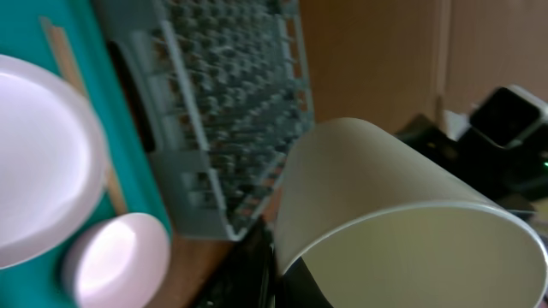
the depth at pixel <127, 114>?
~366 millimeters
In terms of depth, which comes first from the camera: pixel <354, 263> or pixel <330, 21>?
pixel <354, 263>
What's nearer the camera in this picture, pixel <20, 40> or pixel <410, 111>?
pixel <20, 40>
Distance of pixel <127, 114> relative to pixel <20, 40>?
~124 millimeters
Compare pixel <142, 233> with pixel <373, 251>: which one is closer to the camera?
pixel <373, 251>
